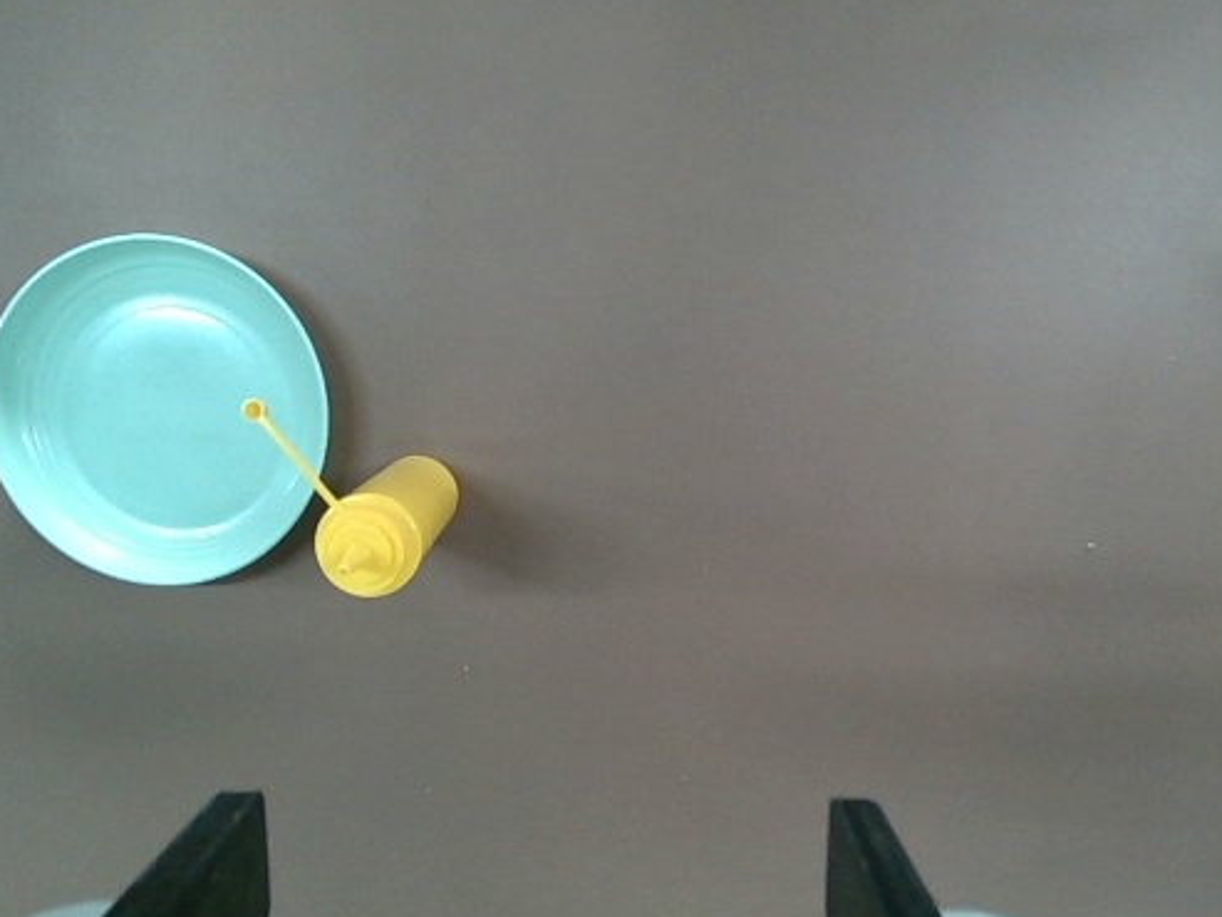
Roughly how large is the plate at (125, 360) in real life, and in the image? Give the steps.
True size ≈ 19.8 cm
Opposite edges: (27, 282), (281, 536)
Apparent size = √((281 − 27)² + (536 − 282)²) = 359 px
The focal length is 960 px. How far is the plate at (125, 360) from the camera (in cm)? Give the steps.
Distance = focal length × true size / apparent size = 960 × 19.8 / 359 = 52.9 cm
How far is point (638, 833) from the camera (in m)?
0.596
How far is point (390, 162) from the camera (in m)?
0.543
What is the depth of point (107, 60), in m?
0.537
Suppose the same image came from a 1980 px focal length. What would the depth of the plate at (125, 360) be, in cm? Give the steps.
Distance = focal length × true size / apparent size = 1980 × 19.8 / 359 = 109.2 cm
